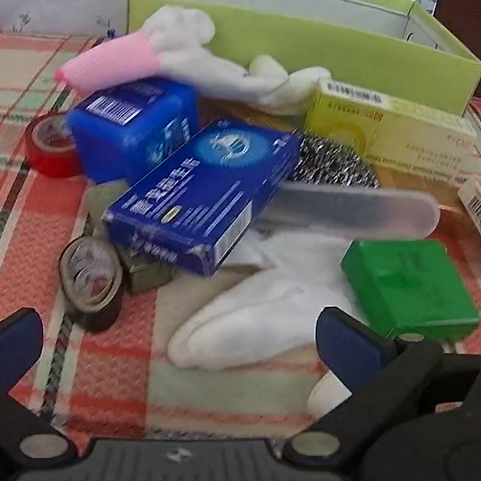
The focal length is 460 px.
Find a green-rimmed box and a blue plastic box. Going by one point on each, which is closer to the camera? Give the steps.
Green-rimmed box: at (375, 39), depth ≈ 28.7 cm
Blue plastic box: at (124, 128), depth ≈ 22.8 cm
Depths: 22.8 < 28.7
Closer: blue plastic box
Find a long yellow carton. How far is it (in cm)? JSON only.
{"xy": [399, 134], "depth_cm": 26.9}
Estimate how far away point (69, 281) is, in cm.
20.3
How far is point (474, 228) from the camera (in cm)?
27.0
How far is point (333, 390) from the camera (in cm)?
18.2
